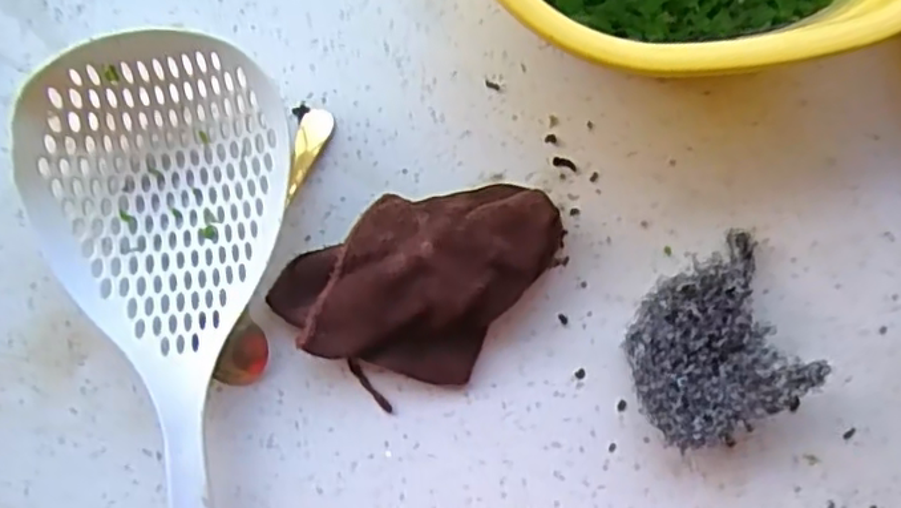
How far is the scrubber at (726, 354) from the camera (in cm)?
39.8
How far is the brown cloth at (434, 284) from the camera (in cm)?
39.7
